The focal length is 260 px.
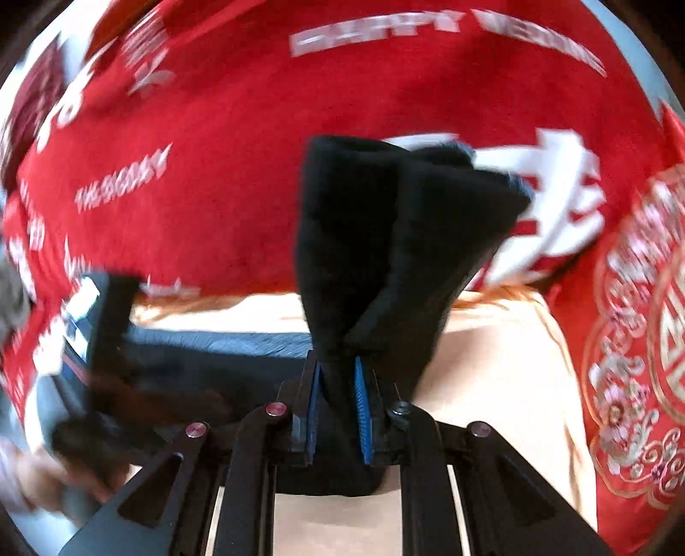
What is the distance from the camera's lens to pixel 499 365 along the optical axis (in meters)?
0.244

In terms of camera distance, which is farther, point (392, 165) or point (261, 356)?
point (261, 356)

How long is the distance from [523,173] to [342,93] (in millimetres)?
186

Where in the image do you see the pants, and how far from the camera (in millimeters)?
(385, 240), 94 millimeters

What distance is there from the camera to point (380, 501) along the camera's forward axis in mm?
179

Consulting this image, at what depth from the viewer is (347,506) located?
180 mm

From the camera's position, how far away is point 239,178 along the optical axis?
0.239 metres

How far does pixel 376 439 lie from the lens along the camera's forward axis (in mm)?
67

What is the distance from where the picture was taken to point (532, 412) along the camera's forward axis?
201 millimetres

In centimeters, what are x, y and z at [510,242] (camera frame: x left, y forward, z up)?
(-19.1, 24.3, 5.2)

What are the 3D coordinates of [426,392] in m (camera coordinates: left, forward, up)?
(-0.091, 0.243, -0.104)

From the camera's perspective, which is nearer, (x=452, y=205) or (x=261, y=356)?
(x=452, y=205)

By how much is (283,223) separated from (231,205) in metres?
0.061

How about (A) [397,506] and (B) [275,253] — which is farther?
(B) [275,253]

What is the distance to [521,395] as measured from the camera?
0.216 metres

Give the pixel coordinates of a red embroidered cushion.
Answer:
(634,342)

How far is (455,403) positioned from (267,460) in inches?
9.14

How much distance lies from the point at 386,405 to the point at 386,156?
0.082 metres

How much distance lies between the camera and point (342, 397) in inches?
4.60
